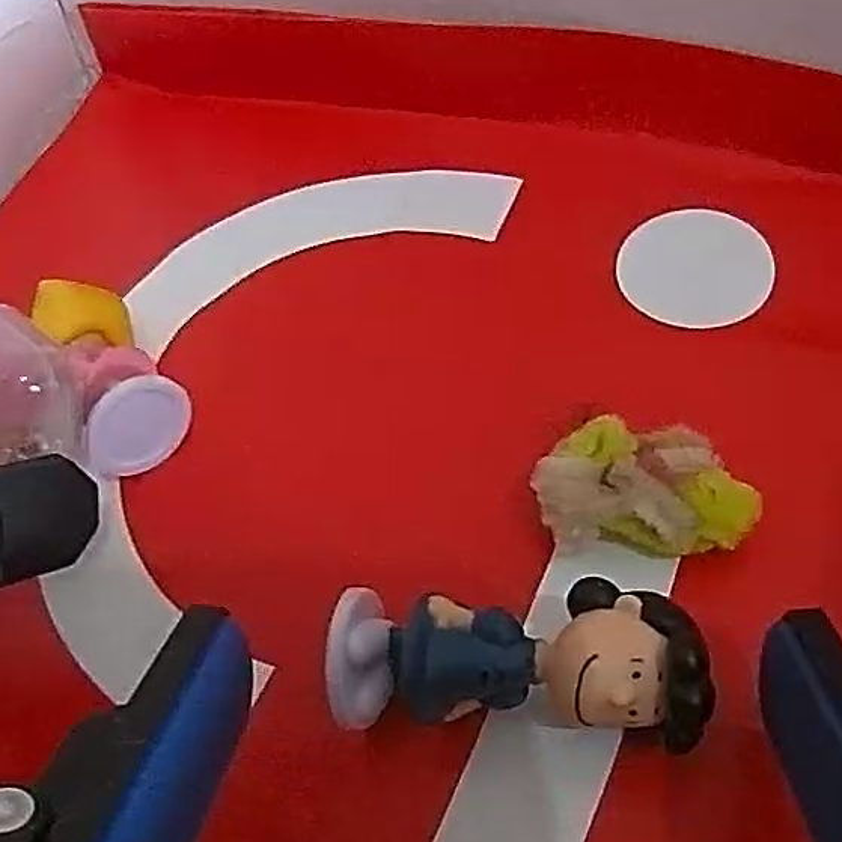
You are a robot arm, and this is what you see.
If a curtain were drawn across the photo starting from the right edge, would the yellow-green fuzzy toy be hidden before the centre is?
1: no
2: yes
2: yes
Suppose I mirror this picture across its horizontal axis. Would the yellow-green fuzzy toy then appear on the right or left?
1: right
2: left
1: right
